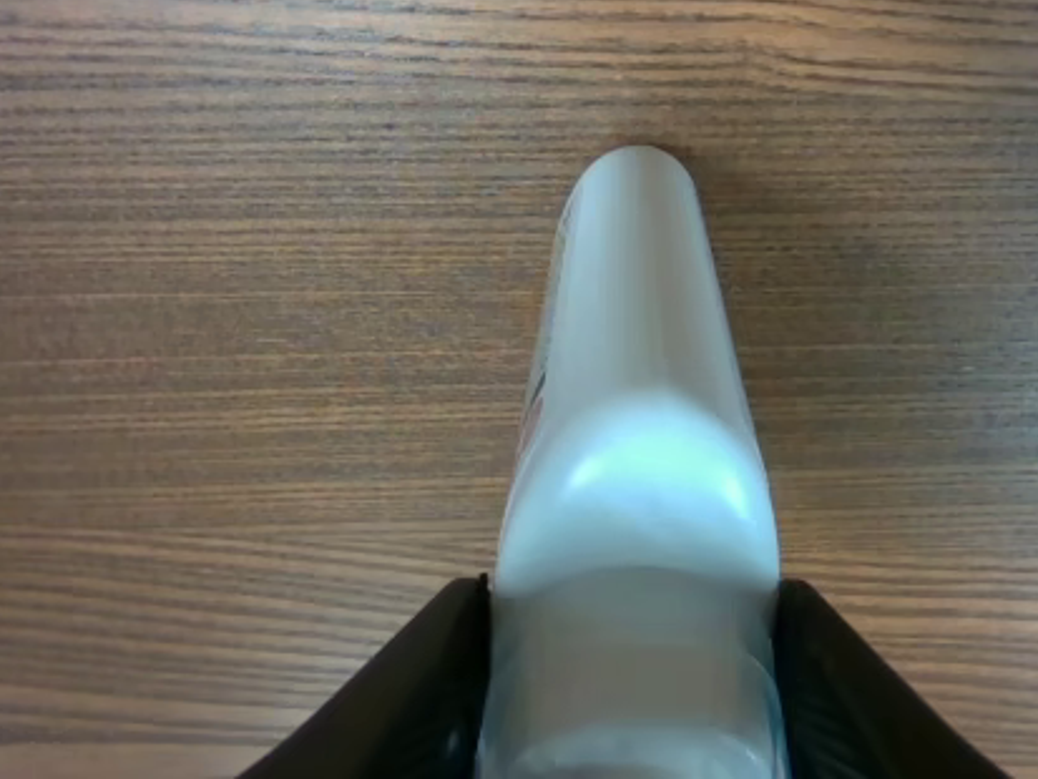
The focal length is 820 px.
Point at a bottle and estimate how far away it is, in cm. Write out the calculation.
Pixel: (639, 554)
Edge pixels: (519, 462), (760, 462)
Apparent size = 760 − 519 = 241 px
Real size ≈ 2.5 cm
Distance = focal length × real size ÷ apparent size = 820 × 2.5 ÷ 241 = 8.5 cm
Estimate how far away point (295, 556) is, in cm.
21.6
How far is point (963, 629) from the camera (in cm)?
22.7
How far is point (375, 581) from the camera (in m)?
0.221
